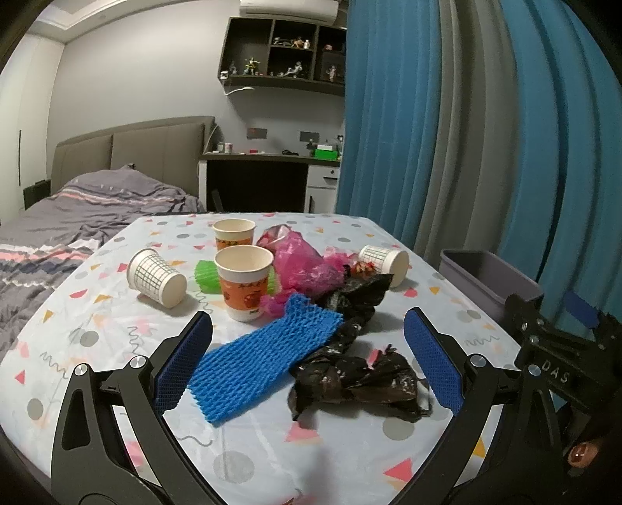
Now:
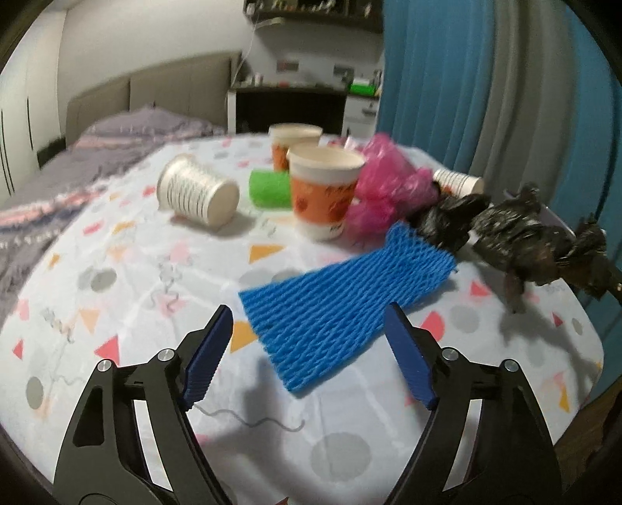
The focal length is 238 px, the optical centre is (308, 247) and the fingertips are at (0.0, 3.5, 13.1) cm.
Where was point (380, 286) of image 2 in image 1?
[276, 349]
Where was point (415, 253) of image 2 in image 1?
[308, 318]
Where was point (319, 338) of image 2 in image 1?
[229, 390]
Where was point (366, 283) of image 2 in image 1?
[265, 348]
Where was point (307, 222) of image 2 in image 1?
[231, 307]
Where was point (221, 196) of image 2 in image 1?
[172, 285]
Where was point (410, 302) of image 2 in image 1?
[296, 358]
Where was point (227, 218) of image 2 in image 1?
[177, 301]
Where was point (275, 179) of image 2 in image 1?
[215, 268]
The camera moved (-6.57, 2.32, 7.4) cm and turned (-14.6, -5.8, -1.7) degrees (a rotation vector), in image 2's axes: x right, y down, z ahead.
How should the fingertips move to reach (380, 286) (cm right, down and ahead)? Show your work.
In image 1: (276, 349)
Lens distortion: too large to triangulate
Estimated depth ≈ 18.1 cm
Right of the camera ≈ 5.8 cm
Down from the camera ≈ 3.1 cm
From the fingertips = (right, down, depth) - fingertips = (5.8, 3.1, 18.1) - (0.0, 3.5, 13.1) = (5.8, -0.4, 5.0) cm
Would the fingertips close on that exact spot? no
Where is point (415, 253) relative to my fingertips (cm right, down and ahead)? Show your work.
In image 1: (308, 318)
Lens distortion: too large to triangulate
Estimated depth ≈ 20.7 cm
Right of the camera ≈ 10.1 cm
Down from the camera ≈ 0.5 cm
From the fingertips = (right, down, depth) - fingertips = (10.1, 0.5, 20.7) - (0.0, 3.5, 13.1) = (10.1, -3.0, 7.6) cm
Would the fingertips close on that exact spot? no
